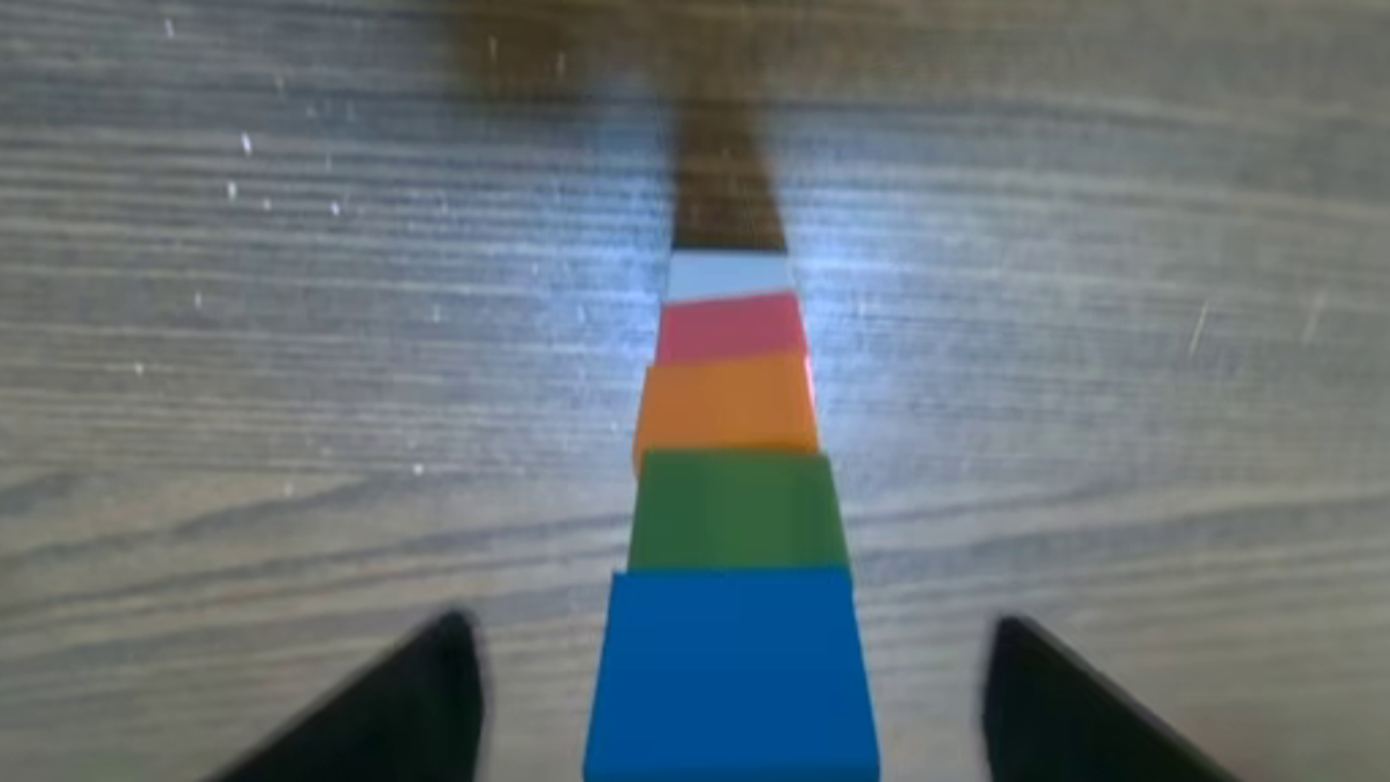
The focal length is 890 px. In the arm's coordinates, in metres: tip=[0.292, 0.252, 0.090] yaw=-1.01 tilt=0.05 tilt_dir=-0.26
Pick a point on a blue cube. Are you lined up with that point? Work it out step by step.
Blue cube: at (734, 688)
Going straight down, the gripper lands at: (740, 659)
Error right in the image ~ -0.001 m
Error up in the image ~ 0.009 m (measured in the arm's xy plane; from this camera angle, the point appears below the landing spot)
Image right, in the arm's axes = (cos(yaw), sin(yaw)) = (cos(-1.01), sin(-1.01)) = (0.532, -0.847)
Image up, in the arm's axes = (-sin(yaw), cos(yaw)) = (0.847, 0.532)
Move = error right * image right + error up * image up = -0.001 * (0.532, -0.847) + 0.009 * (0.847, 0.532) = (0.007, 0.006) m
Target = tip + move = (0.292, 0.252) + (0.007, 0.006) = (0.299, 0.258) m
Length of the move = sqrt(0.007**2 + 0.006**2) = 0.009 m
Lined up (within 0.02 m)? 0.009 < 0.02, so yes
